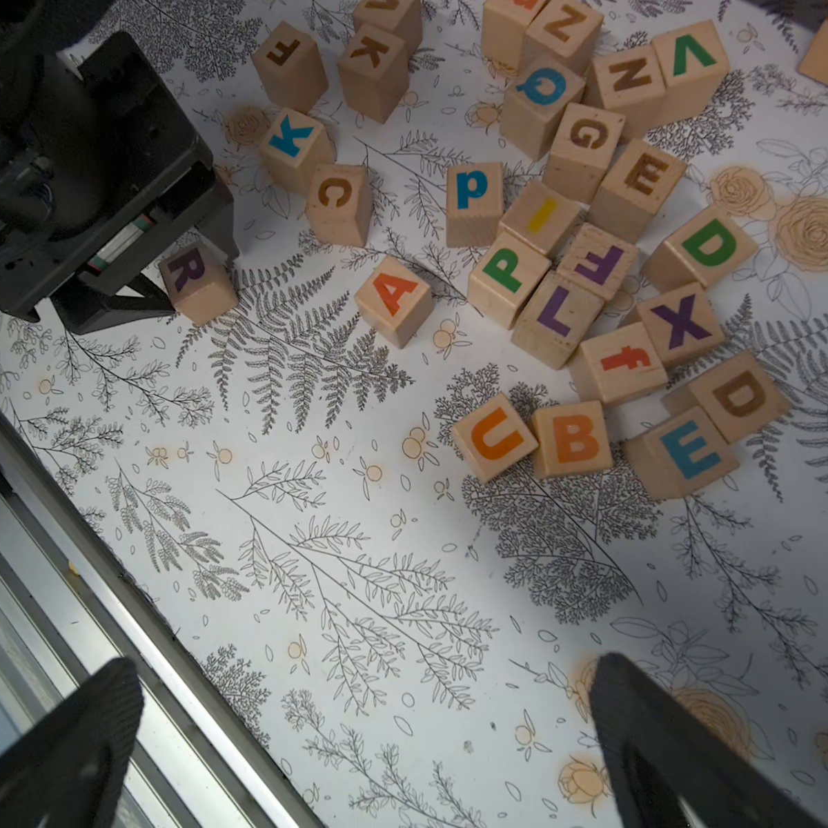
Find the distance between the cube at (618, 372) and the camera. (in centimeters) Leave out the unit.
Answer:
21.3
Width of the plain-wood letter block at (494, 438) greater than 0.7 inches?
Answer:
yes
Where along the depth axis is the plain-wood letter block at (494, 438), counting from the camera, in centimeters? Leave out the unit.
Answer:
21.8
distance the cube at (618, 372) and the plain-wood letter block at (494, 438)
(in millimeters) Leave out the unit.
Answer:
63
